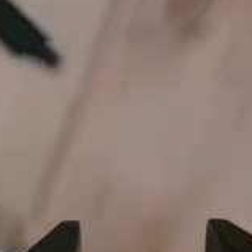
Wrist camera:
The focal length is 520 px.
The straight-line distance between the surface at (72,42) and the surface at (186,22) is 0.044 metres.
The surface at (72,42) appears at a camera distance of 0.197 metres.
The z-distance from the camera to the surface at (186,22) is 0.198 metres.
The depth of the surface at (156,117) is 0.190 metres.
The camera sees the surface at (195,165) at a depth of 0.187 metres.
